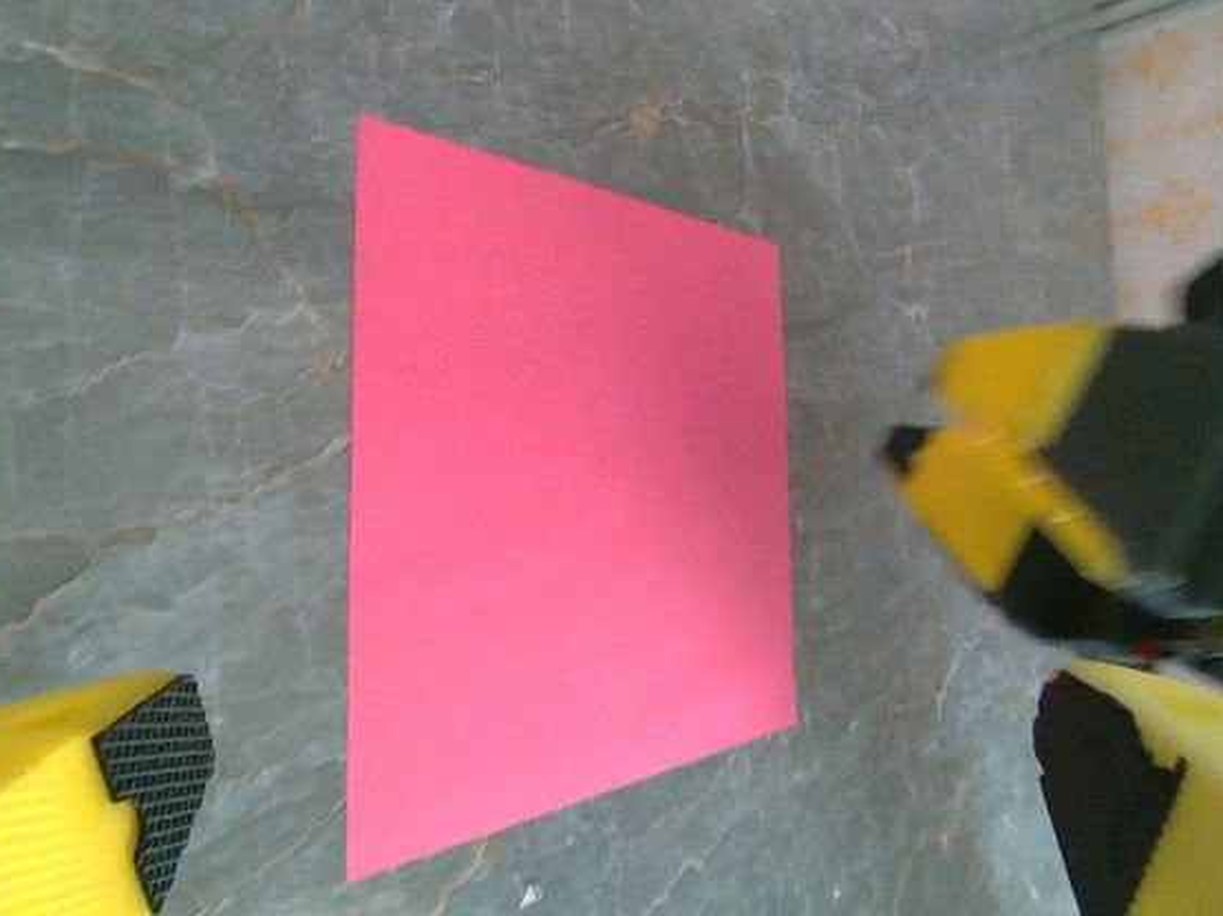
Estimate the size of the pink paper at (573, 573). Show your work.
True span ~ 18.9 cm
Opposite edges: (571, 802), (579, 184)
Span in the image = sqrt((579 - 571)**2 + (802 - 184)**2) = 618 px
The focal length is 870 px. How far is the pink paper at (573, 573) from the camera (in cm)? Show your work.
Distance from the camera = focal length * true span / span in the image = 870 * 18.9 / 618 = 26.6 cm
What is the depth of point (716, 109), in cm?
33.5
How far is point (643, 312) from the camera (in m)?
0.29
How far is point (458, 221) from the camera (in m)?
0.24
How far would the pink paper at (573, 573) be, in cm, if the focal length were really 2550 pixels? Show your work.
Distance from the camera = focal length * true span / span in the image = 2550 * 18.9 / 618 = 78.0 cm
